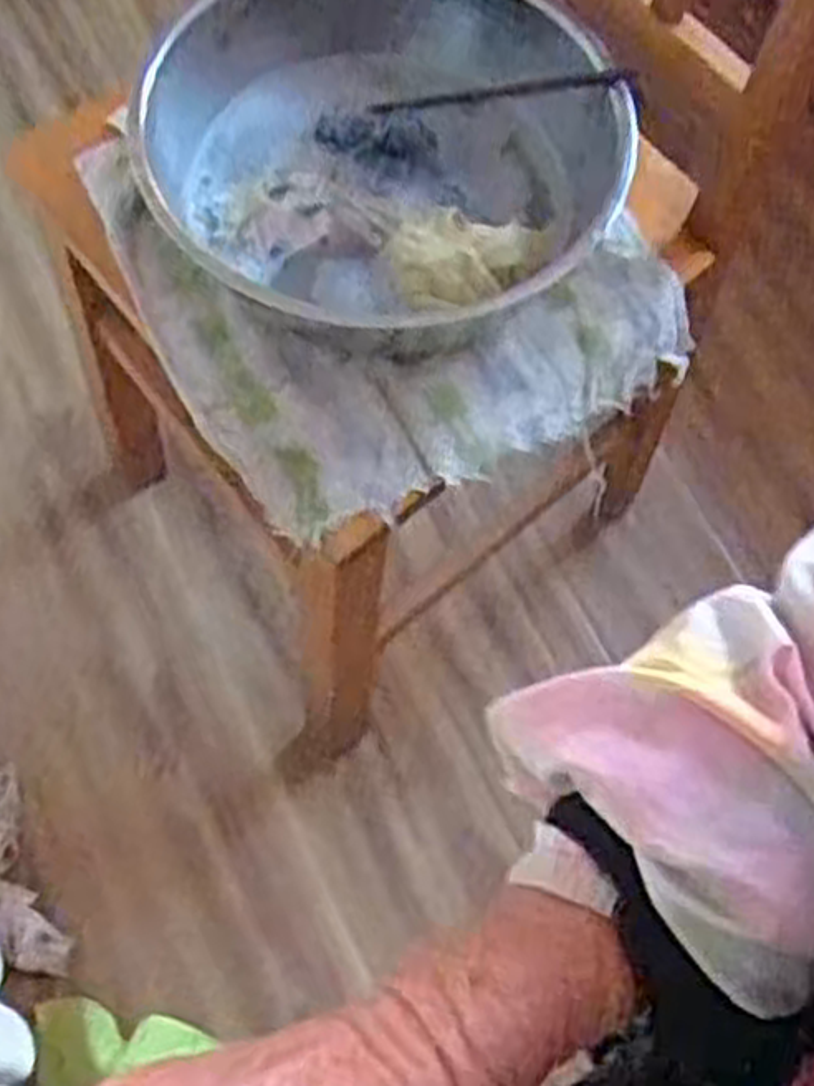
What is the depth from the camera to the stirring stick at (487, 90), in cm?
85.0
